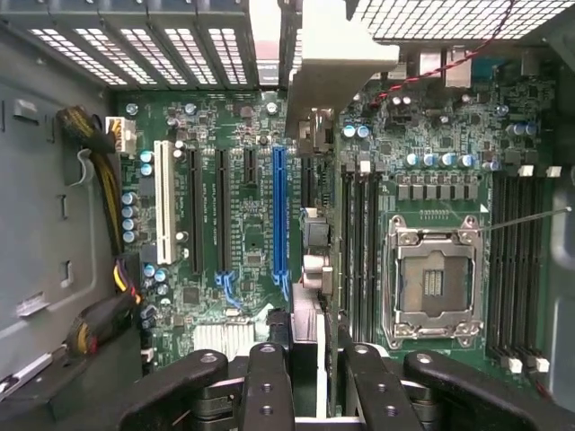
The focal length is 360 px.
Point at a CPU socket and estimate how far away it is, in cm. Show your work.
Location: (432, 283)
Opposite edges: (433, 228), (433, 338)
Size in pixels = 338 - 228 = 110 px
Physical size ≈ 8.4 cm
Distance from the camera = focal length · physical size / size in pixels = 360 · 8.4 / 110 = 27.5 cm
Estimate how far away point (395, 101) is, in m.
0.245
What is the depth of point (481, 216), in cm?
26.5
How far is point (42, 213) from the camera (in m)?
0.183
